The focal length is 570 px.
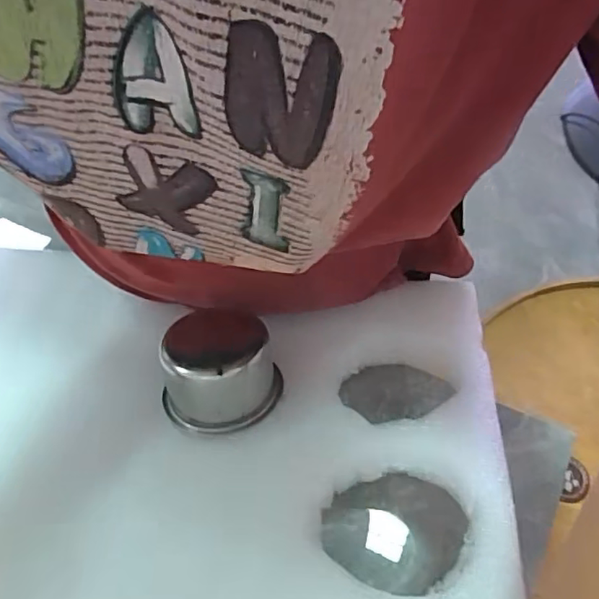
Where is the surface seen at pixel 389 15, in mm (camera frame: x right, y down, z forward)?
(27, -86, 172)

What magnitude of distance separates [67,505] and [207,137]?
232mm

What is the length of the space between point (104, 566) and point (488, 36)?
0.296 m

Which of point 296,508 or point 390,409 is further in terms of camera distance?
point 390,409

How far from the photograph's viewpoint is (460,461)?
324 mm

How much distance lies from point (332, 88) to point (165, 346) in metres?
0.212

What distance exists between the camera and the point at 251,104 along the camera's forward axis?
0.670 feet

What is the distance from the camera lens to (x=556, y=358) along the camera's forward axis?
1252 millimetres

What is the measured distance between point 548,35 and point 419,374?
0.335m

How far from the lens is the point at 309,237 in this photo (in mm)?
255

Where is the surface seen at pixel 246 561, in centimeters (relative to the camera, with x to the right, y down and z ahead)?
(-2.6, 13.1, 28.4)

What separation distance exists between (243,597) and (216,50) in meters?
0.240

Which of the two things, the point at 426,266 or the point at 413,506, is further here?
the point at 426,266

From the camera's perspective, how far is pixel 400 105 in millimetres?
189

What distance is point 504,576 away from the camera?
0.272m

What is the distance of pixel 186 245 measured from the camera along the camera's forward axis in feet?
0.950

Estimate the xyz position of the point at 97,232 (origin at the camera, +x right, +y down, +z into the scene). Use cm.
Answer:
(-10.5, -3.5, 29.5)

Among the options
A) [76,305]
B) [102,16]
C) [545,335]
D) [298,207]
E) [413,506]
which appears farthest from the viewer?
[545,335]

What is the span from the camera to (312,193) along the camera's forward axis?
0.756 feet

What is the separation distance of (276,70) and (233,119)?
2.6cm

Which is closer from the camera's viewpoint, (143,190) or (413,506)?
(143,190)

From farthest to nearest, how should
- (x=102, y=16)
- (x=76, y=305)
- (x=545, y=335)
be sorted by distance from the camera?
(x=545, y=335) → (x=76, y=305) → (x=102, y=16)

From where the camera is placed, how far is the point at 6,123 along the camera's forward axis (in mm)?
235
